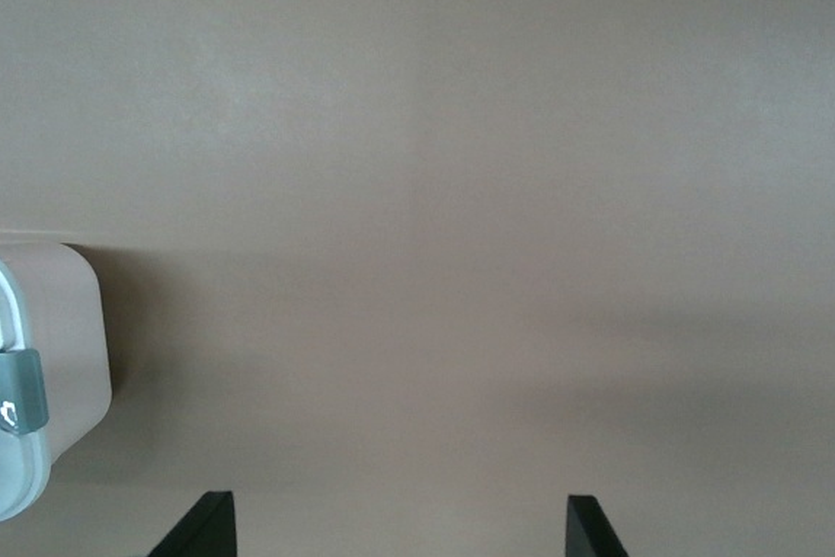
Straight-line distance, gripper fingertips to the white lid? Estimated at 426 mm.
